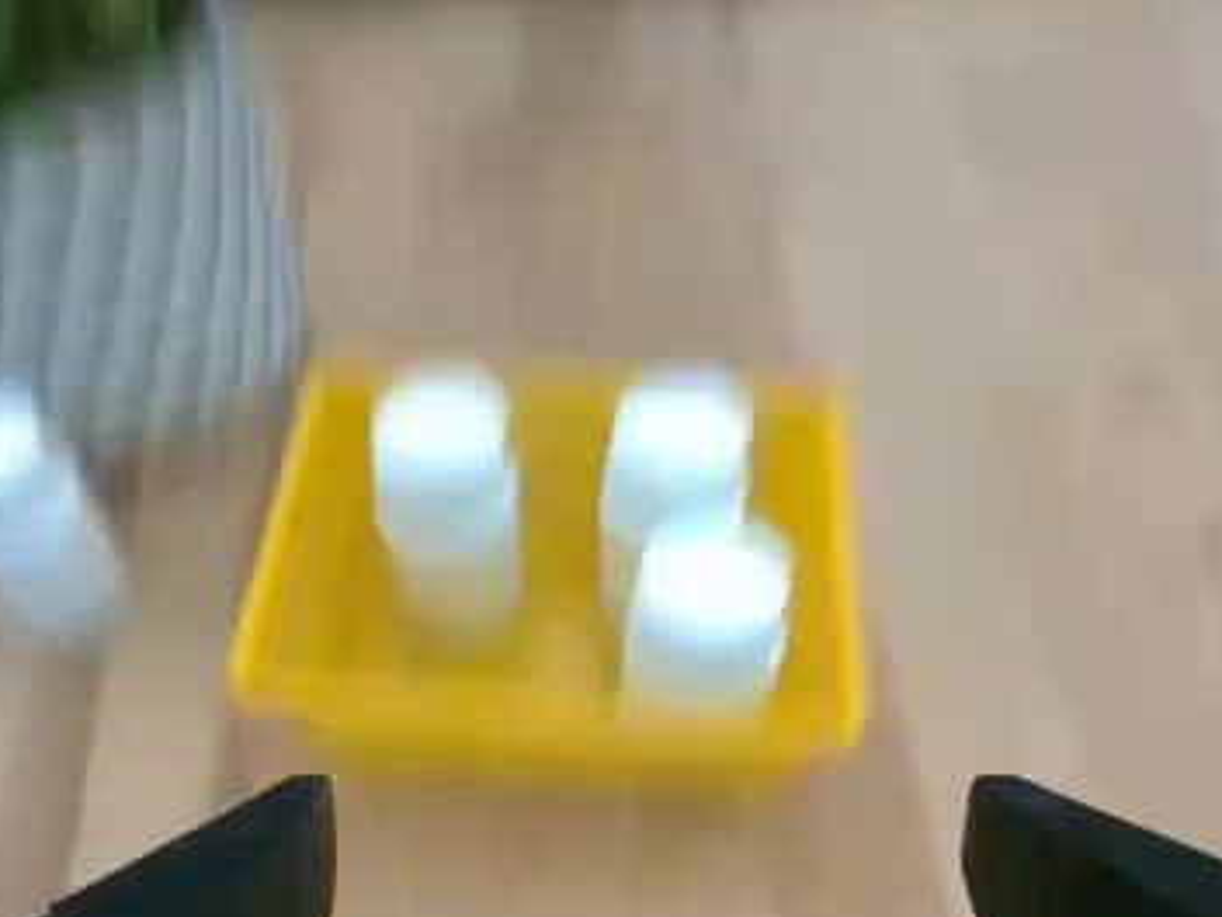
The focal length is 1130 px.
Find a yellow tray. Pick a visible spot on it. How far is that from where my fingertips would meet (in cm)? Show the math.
Where the fingertips would meet: pixel (645, 820), depth ~ 10.9 cm
Yellow tray: pixel (505, 710), depth ~ 26.8 cm
Ahead = object depth - fingertip depth = 26.8 - 10.9 = 15.9 cm
Right of the fingertips ~ -1.8 cm
Down from the fingertips ~ 0.1 cm
Straight-line distance = sqrt(ahead**2 + right**2 + down**2) = sqrt(15.9**2 + (-1.8)**2 + 0.1**2) = 16.0 cm
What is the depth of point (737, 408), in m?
0.289
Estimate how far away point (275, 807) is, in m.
0.097
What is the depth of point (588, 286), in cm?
42.6
